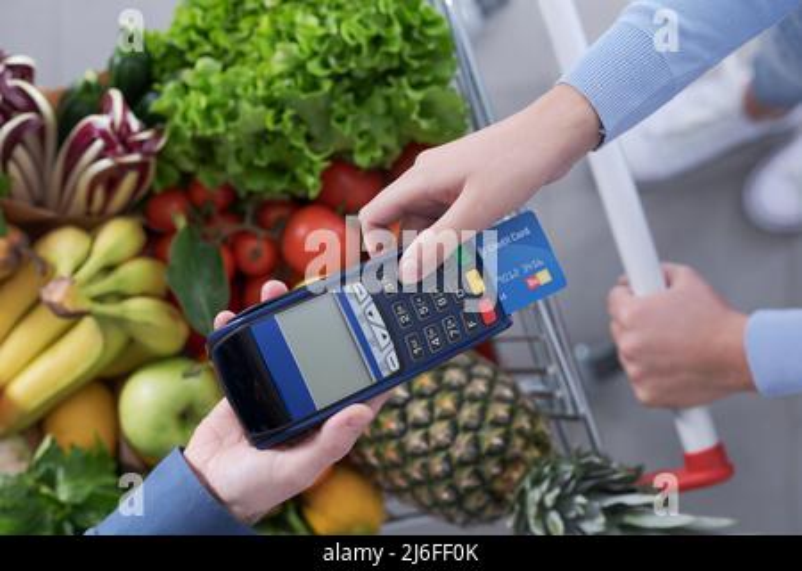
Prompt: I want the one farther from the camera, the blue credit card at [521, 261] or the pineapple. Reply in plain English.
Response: In this photo, of the blue credit card at [521, 261] and the pineapple, the more distant one is the pineapple.

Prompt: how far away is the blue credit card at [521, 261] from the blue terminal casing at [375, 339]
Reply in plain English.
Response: distance from the blue terminal casing at [375, 339] to the blue credit card at [521, 261] is roughly 101 mm

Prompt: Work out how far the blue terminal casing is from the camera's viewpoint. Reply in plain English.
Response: The blue terminal casing sits 888 mm from the camera.

